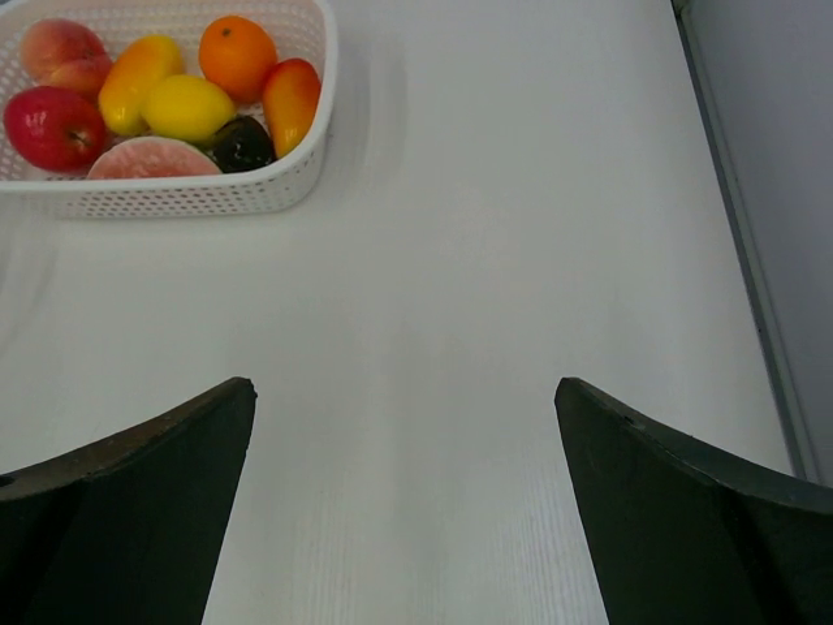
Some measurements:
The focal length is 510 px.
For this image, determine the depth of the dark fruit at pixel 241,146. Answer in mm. About 467mm.
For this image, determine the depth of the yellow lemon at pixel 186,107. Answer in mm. About 477mm.
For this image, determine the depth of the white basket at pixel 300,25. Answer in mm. About 519mm.
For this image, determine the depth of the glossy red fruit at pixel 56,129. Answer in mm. About 467mm.
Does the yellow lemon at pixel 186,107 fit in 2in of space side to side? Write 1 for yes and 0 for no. 0
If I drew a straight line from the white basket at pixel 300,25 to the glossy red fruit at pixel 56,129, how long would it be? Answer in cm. About 25.3cm.
